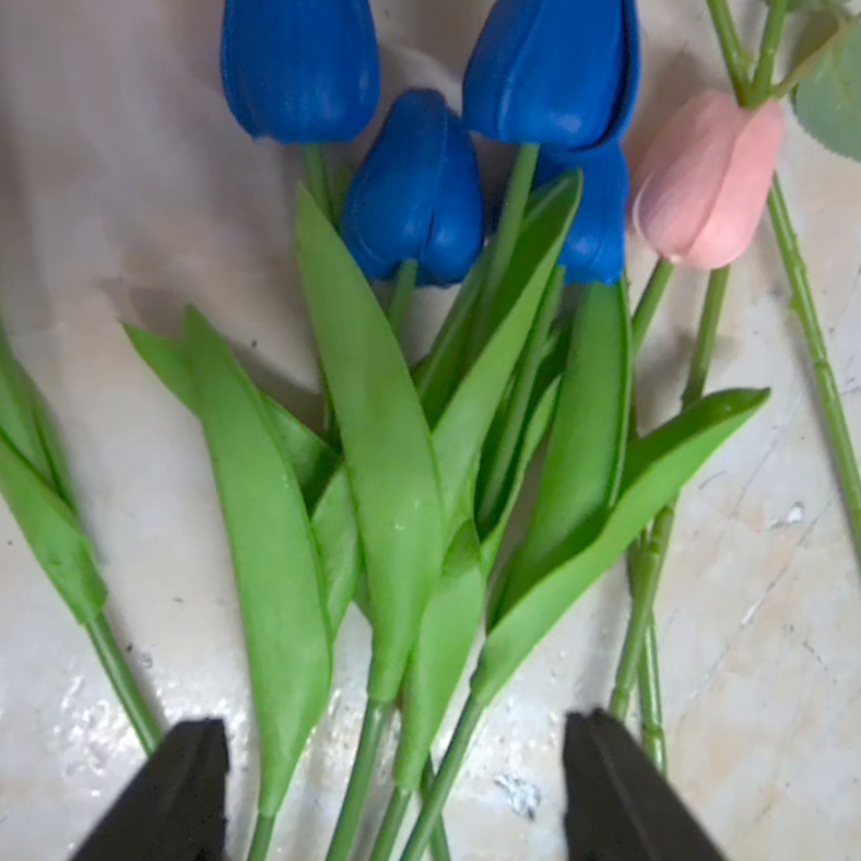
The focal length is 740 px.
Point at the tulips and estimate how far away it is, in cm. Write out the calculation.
Location: (297, 23)
Opposite edges: (223, 24), (373, 24)
Apparent size = 373 − 223 = 150 px
Physical size ≈ 3.1 cm
Distance from the camera = focal length × physical size / apparent size = 740 × 3.1 / 150 = 15.3 cm
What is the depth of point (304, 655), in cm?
16.7
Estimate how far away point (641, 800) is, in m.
0.077
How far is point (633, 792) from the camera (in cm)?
7.8
